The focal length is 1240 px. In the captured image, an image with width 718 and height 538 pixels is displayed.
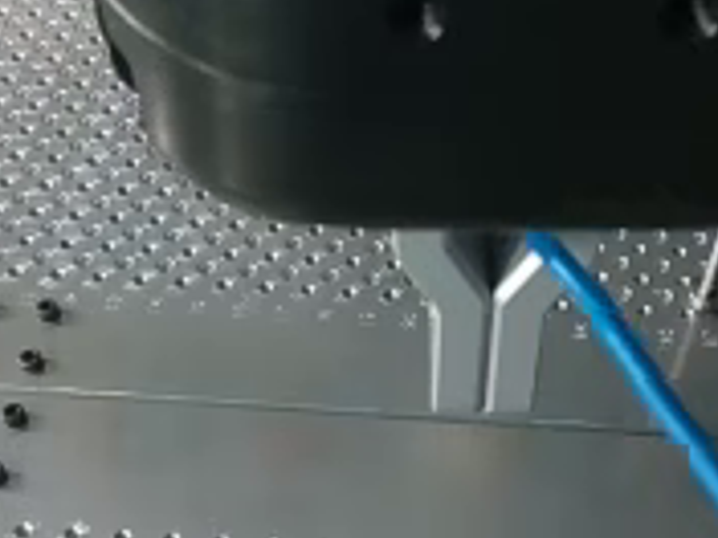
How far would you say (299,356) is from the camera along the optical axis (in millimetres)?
563

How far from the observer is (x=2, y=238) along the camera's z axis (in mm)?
613

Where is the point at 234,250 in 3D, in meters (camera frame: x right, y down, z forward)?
(-0.061, -0.009, 0.608)

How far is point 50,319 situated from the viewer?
1.890ft

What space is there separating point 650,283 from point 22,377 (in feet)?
0.968

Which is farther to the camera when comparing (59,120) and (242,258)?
(59,120)

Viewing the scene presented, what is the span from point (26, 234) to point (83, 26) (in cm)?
16.8

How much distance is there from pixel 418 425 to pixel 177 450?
0.104 m

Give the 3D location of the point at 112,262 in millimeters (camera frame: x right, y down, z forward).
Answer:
(-119, -3, 602)

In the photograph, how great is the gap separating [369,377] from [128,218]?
15.6cm

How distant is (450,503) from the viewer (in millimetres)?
509

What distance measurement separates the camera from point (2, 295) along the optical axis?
58.7 centimetres

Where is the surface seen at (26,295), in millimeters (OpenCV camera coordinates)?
(-156, 13, 587)

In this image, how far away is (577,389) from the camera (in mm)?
549

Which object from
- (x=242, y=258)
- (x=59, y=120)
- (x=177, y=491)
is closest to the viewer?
(x=177, y=491)

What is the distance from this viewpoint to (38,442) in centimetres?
53.0

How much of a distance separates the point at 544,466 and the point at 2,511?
0.739 feet

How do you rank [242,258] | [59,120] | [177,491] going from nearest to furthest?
[177,491]
[242,258]
[59,120]

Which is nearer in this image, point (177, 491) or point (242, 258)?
point (177, 491)

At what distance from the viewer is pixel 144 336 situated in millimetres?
570

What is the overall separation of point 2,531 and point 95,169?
0.216 metres

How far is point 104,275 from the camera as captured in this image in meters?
0.597

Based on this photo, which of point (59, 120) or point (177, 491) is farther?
point (59, 120)
